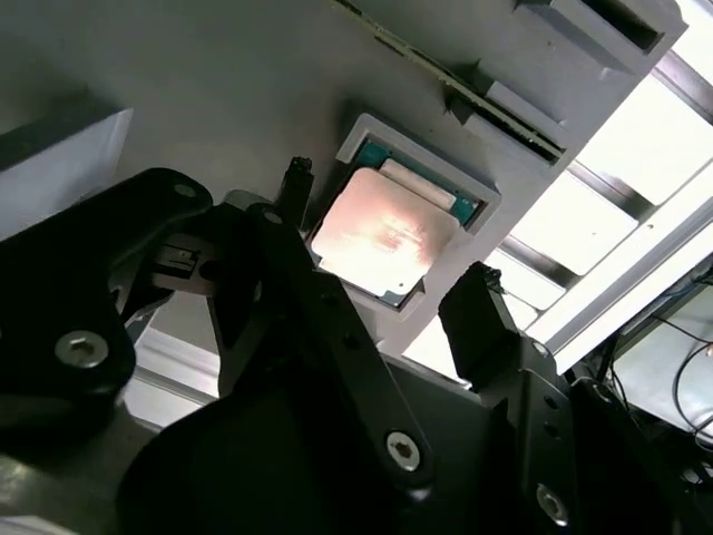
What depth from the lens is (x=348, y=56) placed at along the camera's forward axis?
0.140 m

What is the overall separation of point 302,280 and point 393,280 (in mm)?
83

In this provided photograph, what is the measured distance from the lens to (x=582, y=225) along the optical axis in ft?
0.586

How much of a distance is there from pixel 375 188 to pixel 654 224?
0.389ft

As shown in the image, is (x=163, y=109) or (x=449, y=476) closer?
(x=449, y=476)

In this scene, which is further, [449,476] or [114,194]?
[114,194]

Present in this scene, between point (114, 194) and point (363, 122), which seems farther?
point (363, 122)

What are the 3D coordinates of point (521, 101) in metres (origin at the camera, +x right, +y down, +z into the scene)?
(0.048, -0.047, 0.125)

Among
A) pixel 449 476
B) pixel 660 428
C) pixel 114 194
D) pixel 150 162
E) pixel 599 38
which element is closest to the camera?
pixel 449 476

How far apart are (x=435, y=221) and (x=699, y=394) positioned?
1.492 meters

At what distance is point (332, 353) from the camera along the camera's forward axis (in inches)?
2.90

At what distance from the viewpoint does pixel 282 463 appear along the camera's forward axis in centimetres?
6.2

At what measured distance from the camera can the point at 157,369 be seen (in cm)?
22.8

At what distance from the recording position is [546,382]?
99 mm

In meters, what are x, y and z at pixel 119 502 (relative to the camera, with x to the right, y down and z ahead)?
(-0.028, 0.028, 0.053)

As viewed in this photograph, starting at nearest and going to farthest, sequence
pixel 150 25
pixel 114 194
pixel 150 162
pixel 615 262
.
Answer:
1. pixel 114 194
2. pixel 150 25
3. pixel 150 162
4. pixel 615 262

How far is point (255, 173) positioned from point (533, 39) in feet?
0.333

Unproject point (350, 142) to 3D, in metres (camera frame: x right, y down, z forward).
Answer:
(-0.001, -0.040, 0.142)

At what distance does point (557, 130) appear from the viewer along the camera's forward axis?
0.129 meters

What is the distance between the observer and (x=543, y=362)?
0.112 metres

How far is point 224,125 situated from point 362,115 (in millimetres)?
50

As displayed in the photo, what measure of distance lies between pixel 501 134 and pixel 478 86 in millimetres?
17

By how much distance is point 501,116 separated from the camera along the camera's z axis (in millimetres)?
124
